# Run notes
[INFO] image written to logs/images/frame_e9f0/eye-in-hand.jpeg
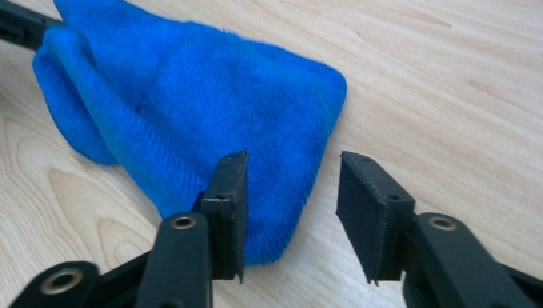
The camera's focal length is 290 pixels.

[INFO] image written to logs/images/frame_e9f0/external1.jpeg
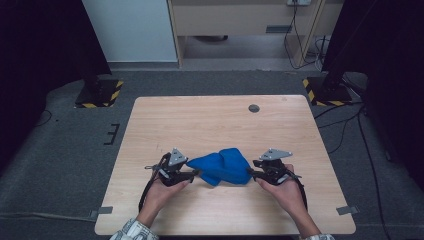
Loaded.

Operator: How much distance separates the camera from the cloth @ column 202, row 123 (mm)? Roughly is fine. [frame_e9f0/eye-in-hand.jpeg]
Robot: approx. 169 millimeters
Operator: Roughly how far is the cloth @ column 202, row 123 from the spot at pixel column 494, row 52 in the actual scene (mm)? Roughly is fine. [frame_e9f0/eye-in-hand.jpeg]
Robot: approx. 219 millimeters
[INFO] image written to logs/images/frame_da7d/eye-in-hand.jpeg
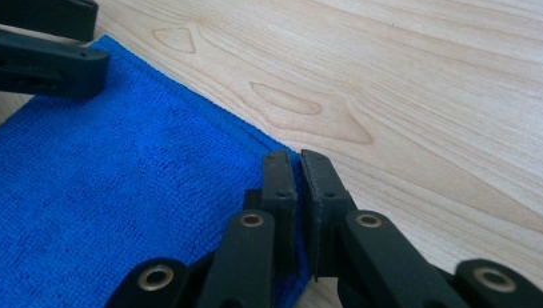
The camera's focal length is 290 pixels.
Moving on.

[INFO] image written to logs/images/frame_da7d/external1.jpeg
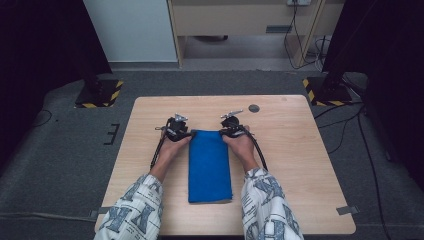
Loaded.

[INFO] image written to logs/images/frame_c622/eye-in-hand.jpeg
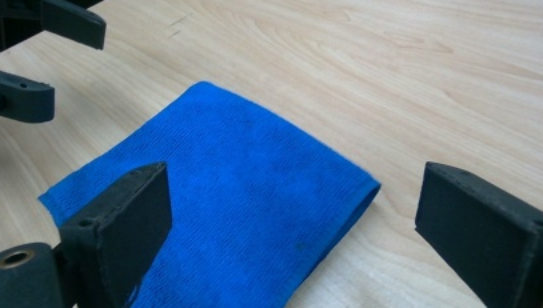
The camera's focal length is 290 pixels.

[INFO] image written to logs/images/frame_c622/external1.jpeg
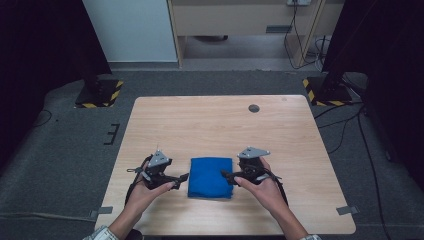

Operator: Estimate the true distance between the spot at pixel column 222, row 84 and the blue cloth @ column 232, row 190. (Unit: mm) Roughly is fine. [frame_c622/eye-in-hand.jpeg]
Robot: approx. 121 millimeters
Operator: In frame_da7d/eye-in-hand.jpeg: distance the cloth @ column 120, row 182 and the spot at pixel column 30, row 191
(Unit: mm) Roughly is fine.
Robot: approx. 32 millimeters
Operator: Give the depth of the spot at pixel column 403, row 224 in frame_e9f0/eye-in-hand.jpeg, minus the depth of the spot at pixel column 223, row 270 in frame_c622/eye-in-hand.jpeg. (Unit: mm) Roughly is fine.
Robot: -73 millimeters
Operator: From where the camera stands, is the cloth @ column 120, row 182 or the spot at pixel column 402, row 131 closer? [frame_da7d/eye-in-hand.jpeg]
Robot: the cloth @ column 120, row 182
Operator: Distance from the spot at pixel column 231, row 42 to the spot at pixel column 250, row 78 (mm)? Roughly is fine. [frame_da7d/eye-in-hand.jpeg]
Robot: approx. 27 millimeters
